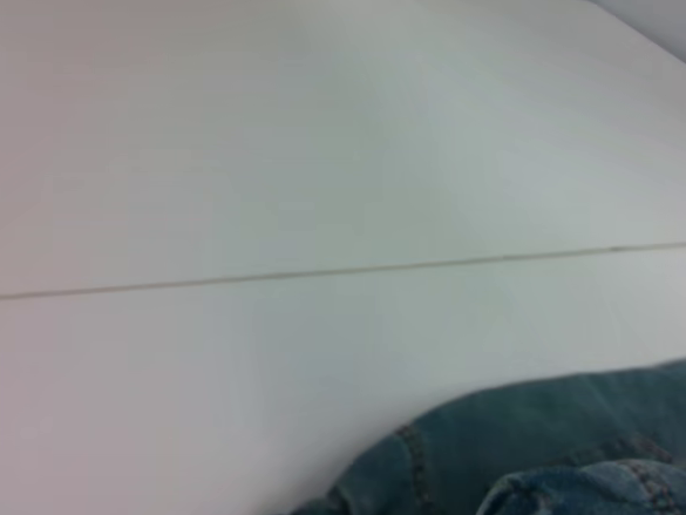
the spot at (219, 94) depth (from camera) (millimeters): 572
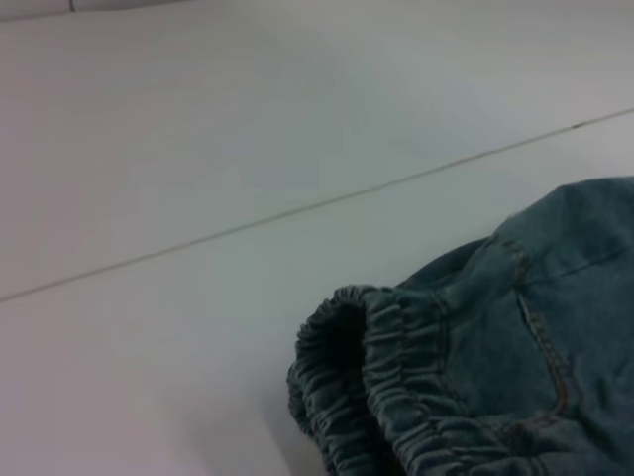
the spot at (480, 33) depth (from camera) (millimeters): 720
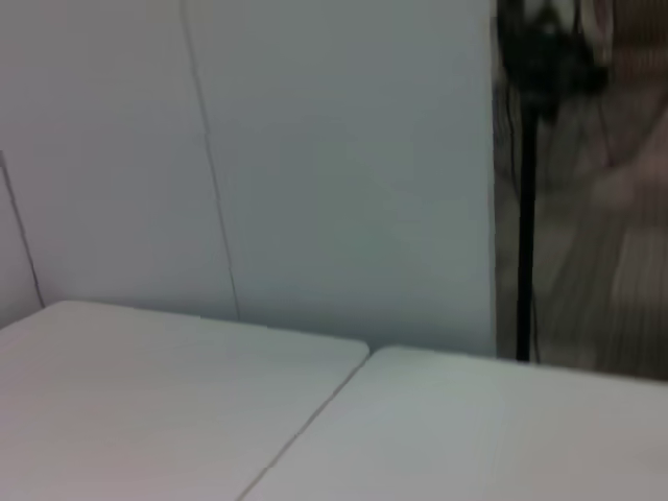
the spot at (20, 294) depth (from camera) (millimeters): 1072
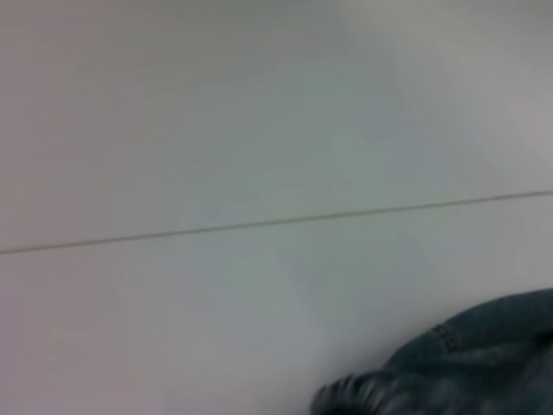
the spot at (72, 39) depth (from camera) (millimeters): 562
